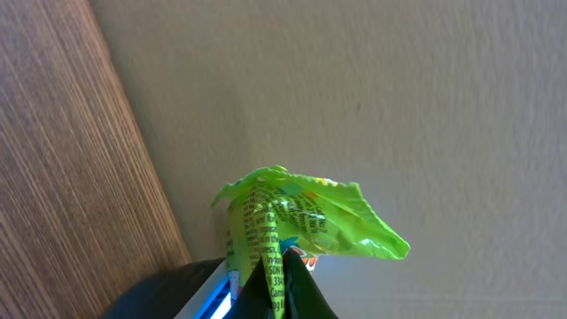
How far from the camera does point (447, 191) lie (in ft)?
0.556

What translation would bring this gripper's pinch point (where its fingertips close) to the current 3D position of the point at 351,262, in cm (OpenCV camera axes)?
(5.1, 4.0, 11.1)

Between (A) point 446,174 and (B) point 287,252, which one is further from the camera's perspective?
(A) point 446,174

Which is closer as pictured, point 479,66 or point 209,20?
point 479,66

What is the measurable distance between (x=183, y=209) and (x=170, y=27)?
137 mm

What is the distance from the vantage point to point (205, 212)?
0.759ft

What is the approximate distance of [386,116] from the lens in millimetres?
169

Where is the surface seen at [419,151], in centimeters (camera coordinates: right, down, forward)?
(8.1, -0.4, 16.8)

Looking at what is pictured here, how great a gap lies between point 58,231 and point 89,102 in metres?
0.083

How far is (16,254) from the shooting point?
0.139 m

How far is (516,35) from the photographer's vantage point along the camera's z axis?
138 mm

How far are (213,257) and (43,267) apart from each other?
11.8 centimetres

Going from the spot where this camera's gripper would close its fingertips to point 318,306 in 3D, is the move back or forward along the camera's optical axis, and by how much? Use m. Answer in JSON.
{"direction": "back", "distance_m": 0.035}

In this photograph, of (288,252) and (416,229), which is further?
(416,229)

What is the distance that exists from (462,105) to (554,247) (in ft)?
0.310

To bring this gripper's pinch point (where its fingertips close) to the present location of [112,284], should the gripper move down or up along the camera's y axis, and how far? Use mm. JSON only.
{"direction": "down", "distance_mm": 45}

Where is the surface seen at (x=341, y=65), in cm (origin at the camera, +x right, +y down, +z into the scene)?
(3.6, -5.5, 16.8)

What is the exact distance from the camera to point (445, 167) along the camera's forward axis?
0.166 meters

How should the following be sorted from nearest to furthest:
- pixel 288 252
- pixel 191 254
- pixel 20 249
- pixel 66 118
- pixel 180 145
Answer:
pixel 288 252 → pixel 20 249 → pixel 66 118 → pixel 180 145 → pixel 191 254

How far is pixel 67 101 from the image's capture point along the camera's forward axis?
0.572 ft

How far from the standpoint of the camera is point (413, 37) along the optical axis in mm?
153

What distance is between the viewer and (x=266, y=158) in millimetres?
202

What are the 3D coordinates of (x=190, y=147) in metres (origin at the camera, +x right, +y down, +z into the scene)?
(-0.068, -0.008, 0.218)

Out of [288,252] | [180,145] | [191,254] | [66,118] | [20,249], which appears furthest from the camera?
[191,254]

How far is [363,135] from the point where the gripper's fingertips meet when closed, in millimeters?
108

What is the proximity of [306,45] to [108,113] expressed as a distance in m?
0.142

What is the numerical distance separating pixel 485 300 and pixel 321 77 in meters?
0.174
